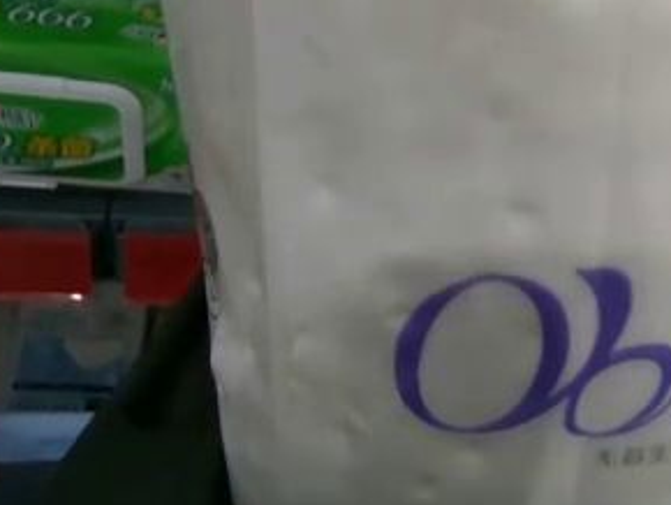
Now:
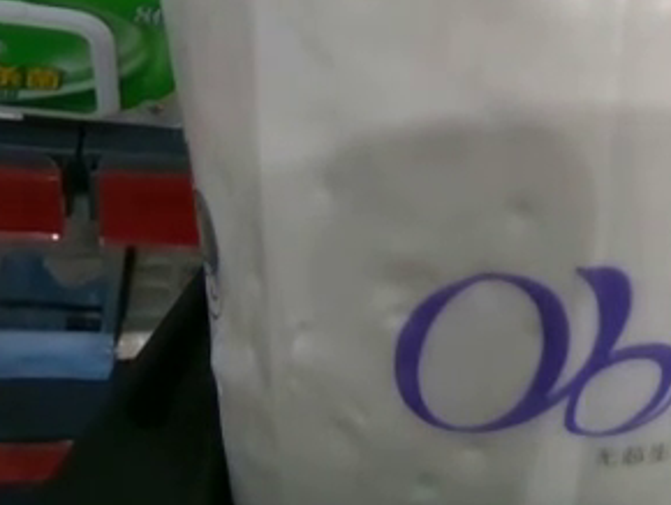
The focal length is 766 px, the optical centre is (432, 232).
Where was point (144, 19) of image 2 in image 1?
[168, 89]
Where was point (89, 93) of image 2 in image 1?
[117, 161]
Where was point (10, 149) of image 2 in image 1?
[44, 215]
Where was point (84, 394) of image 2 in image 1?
hidden
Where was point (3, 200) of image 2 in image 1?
[36, 262]
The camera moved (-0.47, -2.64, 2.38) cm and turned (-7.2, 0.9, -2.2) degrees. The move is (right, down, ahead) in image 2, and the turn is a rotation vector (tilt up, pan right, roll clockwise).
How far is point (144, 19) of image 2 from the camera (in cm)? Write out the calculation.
Match in image 1: (168, 89)
Lens distortion: small
Corrected for the turn = (168, 89) rotated by (7.2, -0.9, 2.2) degrees = (153, -25)
Disparity in y = -25 - 19 = -44 px
Pixels from centre = -25 - 232 = -257 px
Depth = (focal length * move down - pixels from centre * move ahead) / disparity = (766 * (-2.64) - (-257) * 2.38) / (-44) = (-2022.24 - (-611.66)) / (-44) = -1410.58 / (-44) = 32.1 cm
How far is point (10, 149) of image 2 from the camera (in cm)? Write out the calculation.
Match in image 1: (44, 215)
Lens distortion: small
Corrected for the turn = (44, 215) rotated by (7.2, -0.9, 2.2) degrees = (27, 102)
Disparity in y = 102 - 149 = -47 px
Pixels from centre = 102 - 232 = -130 px
Depth = (focal length * move down - pixels from centre * move ahead) / disparity = (766 * (-2.64) - (-130) * 2.38) / (-47) = (-2022.24 - (-309.4)) / (-47) = -1712.84 / (-47) = 36.4 cm
